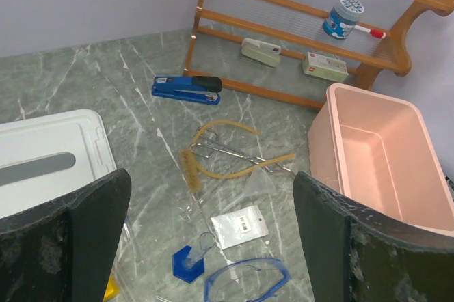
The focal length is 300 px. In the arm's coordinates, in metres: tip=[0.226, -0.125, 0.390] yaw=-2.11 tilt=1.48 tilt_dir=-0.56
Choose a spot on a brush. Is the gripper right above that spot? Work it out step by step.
Brush: at (188, 158)
Spot straight below the gripper: (157, 283)
Error right in the image ~ 0.027 m
Error up in the image ~ 0.213 m
Image right, in the arm's axes = (cos(yaw), sin(yaw)) = (cos(-2.11), sin(-2.11)) = (-0.513, -0.858)
Image up, in the arm's axes = (-sin(yaw), cos(yaw)) = (0.858, -0.513)
Move = error right * image right + error up * image up = 0.027 * (-0.513, -0.858) + 0.213 * (0.858, -0.513) = (0.169, -0.132) m
New position = tip + move = (0.226, -0.125) + (0.169, -0.132) = (0.395, -0.257) m
Distance to move = sqrt(0.169**2 + (-0.132)**2) = 0.214 m
Lined up (within 0.02 m)? 0.214 >= 0.02, so no
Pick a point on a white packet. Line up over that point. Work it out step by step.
White packet: at (241, 225)
Spot straight below the gripper: (157, 283)
Error right in the image ~ 0.136 m
Error up in the image ~ 0.104 m
Image right, in the arm's axes = (cos(yaw), sin(yaw)) = (cos(-2.11), sin(-2.11)) = (-0.513, -0.858)
Image up, in the arm's axes = (-sin(yaw), cos(yaw)) = (0.858, -0.513)
Move = error right * image right + error up * image up = 0.136 * (-0.513, -0.858) + 0.104 * (0.858, -0.513) = (0.019, -0.170) m
New position = tip + move = (0.226, -0.125) + (0.019, -0.170) = (0.245, -0.295) m
Distance to move = sqrt(0.019**2 + (-0.170)**2) = 0.171 m
Lined up before the move (within 0.02 m)? 0.171 >= 0.02, so no
